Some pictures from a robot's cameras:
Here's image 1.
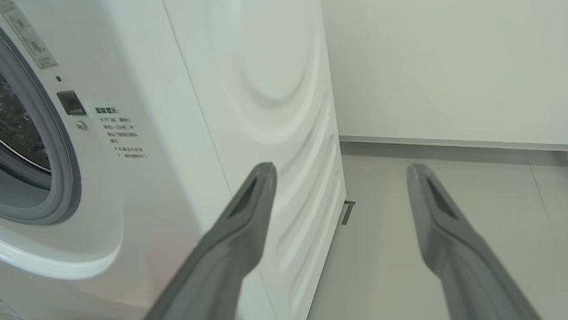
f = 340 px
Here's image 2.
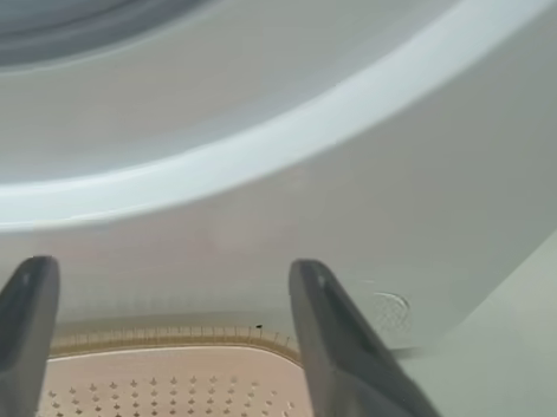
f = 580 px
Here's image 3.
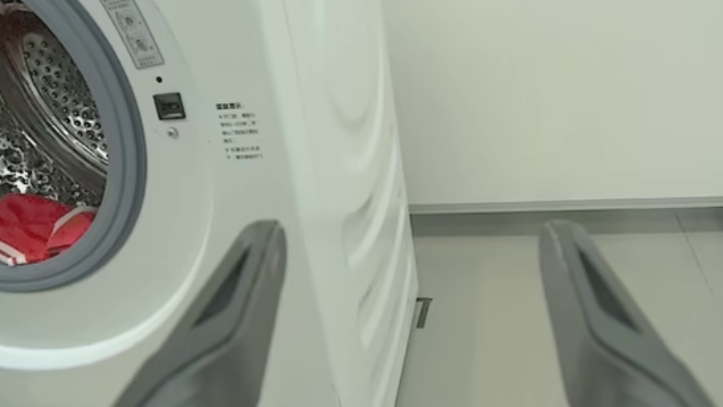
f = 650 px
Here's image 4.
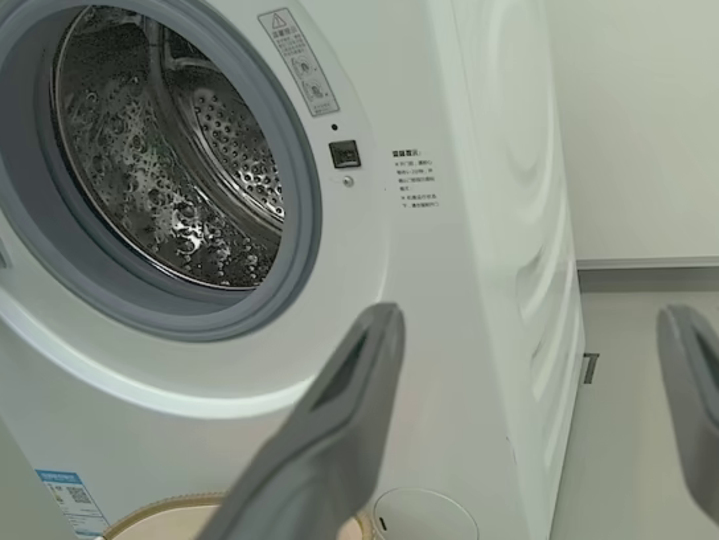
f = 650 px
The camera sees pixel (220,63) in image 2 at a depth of 25.4 cm.
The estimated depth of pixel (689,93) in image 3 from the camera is 107.1 cm.
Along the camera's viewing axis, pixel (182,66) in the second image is 25.2 cm out.
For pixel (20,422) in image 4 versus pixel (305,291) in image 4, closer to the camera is pixel (305,291) in image 4.
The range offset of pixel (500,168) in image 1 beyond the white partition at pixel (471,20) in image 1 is 15.6 cm.
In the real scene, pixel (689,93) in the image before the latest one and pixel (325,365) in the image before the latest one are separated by 81.1 cm, point to point.
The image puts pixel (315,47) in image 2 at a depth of 25.3 cm.
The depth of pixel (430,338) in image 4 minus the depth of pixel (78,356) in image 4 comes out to -20.0 cm.
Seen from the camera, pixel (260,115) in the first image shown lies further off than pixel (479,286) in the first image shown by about 35.6 cm.
